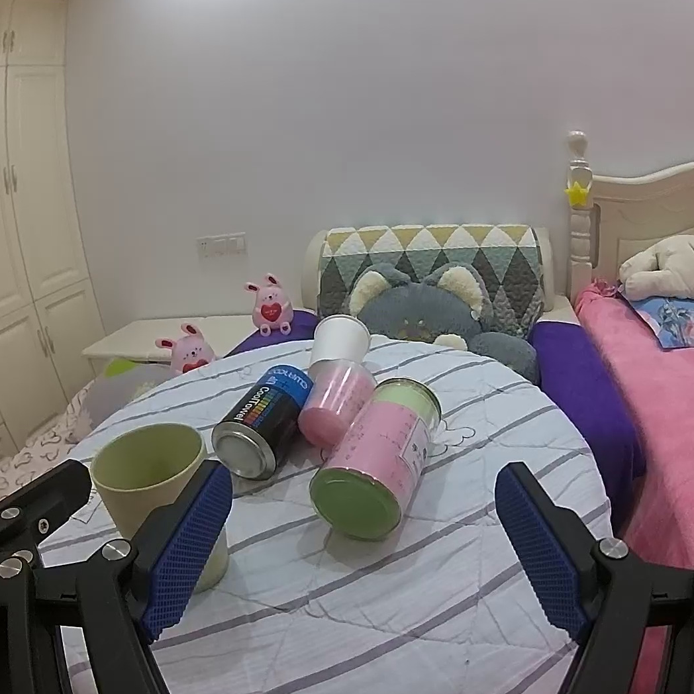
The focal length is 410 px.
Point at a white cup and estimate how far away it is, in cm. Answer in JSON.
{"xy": [340, 336], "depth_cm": 47.2}
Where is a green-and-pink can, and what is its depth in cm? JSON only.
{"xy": [362, 491], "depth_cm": 24.4}
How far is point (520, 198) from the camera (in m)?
1.100
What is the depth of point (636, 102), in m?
0.835
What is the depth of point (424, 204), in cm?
119.5
